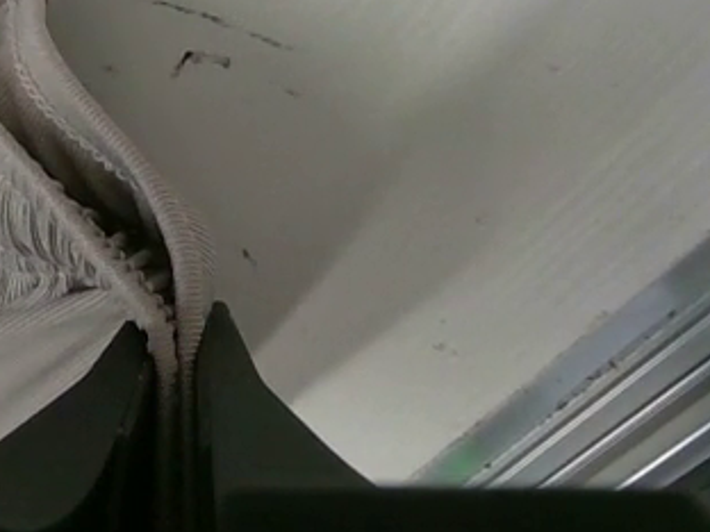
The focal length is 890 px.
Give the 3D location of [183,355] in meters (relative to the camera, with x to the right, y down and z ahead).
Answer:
(-0.022, 0.012, 0.114)

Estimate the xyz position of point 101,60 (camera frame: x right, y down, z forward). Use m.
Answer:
(-0.062, -0.051, 0.211)

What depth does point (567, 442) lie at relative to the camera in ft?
0.92

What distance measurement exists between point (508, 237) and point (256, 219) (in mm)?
65

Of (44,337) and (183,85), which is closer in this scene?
(44,337)

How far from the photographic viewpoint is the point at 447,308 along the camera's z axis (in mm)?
247

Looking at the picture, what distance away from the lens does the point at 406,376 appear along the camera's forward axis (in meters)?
0.26

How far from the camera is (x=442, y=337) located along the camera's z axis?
0.824ft

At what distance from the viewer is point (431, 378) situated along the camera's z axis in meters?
0.26

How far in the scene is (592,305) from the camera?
9.71 inches

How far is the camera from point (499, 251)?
238 mm

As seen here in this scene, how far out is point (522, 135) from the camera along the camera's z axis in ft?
0.73

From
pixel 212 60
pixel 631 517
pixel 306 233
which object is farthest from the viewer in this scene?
pixel 306 233

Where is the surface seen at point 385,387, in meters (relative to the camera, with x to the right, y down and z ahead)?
(0.008, 0.034, 0.260)

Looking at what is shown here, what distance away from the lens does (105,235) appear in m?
0.15

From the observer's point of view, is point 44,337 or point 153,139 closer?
point 44,337

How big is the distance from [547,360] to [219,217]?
98mm

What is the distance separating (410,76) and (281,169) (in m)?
0.04

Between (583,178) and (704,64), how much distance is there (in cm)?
3.7

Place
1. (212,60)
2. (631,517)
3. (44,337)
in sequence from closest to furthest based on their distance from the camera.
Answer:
(631,517)
(44,337)
(212,60)

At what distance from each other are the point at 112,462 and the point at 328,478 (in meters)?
0.02

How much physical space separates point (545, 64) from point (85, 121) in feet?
0.37
